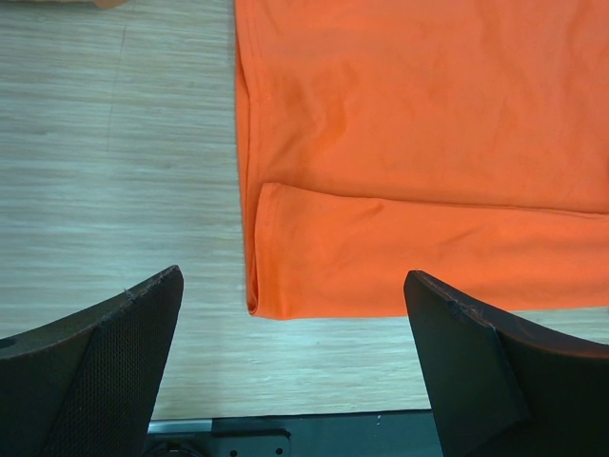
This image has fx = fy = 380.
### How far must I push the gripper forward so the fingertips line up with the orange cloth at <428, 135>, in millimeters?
It's 204mm.

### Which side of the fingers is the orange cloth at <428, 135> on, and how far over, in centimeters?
Probably 11.9cm to the right.

